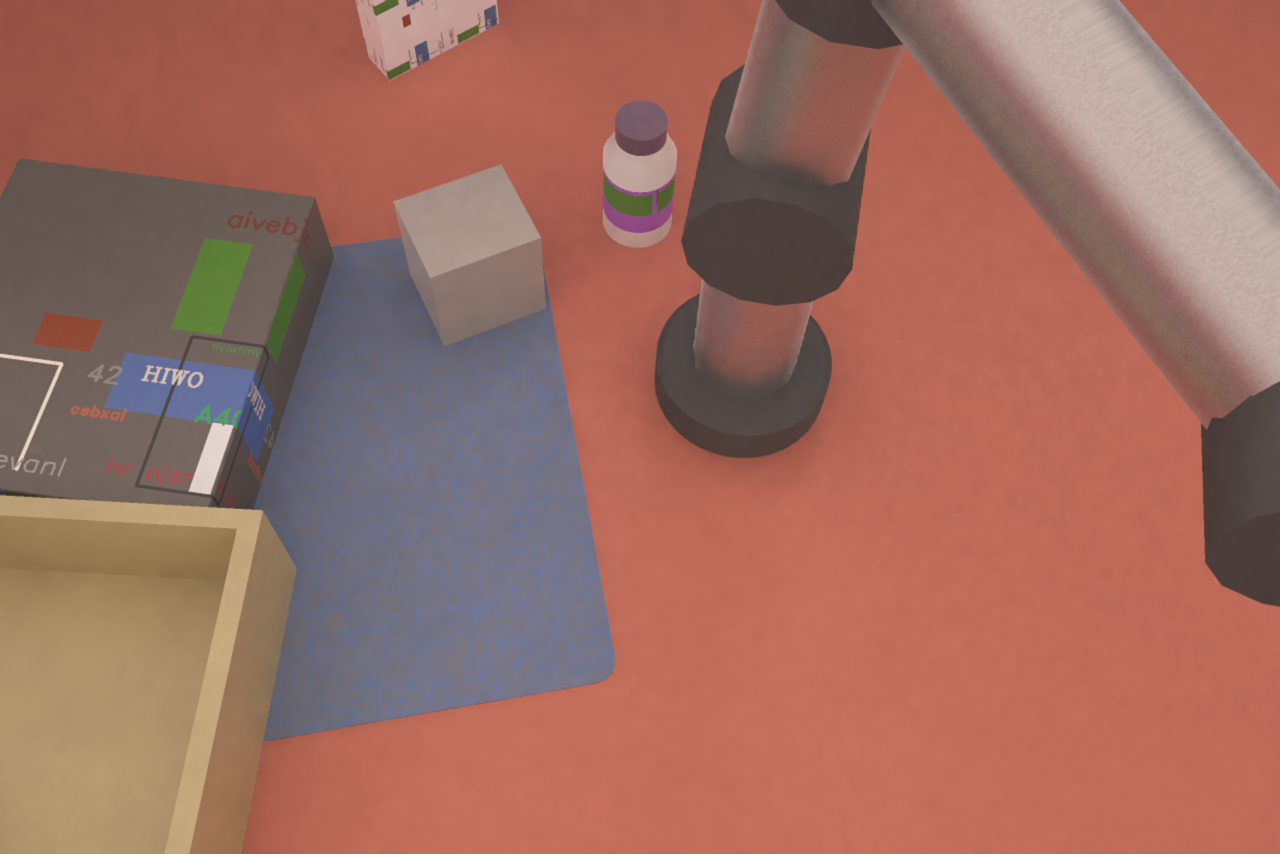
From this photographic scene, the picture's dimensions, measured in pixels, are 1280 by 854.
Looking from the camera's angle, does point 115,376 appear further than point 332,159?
No

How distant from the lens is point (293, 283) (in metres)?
0.68

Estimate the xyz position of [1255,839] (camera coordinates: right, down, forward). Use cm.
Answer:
(30.3, 20.3, 60.4)

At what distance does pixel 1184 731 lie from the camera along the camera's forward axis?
2.062 ft

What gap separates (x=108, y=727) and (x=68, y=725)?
2.0 cm

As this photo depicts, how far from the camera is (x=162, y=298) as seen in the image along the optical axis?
26.13 inches

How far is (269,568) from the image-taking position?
1.986ft

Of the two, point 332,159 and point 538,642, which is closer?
point 538,642

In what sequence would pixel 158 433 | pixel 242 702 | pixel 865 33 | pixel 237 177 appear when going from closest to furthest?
1. pixel 865 33
2. pixel 242 702
3. pixel 158 433
4. pixel 237 177

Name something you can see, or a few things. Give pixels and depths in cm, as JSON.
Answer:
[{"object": "bottle", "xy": [639, 176], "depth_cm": 70.6}, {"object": "box", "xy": [149, 333], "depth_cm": 65.3}]

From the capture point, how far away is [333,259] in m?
0.75

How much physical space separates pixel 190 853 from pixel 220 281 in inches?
11.97

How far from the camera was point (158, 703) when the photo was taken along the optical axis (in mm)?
616

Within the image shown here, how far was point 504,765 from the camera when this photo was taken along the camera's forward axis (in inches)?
24.04

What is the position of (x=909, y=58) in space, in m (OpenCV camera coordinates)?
(0.186, -0.254, 0.846)

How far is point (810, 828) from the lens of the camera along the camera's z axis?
60.0 centimetres

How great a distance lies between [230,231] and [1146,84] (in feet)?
1.64

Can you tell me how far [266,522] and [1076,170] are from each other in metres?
0.41
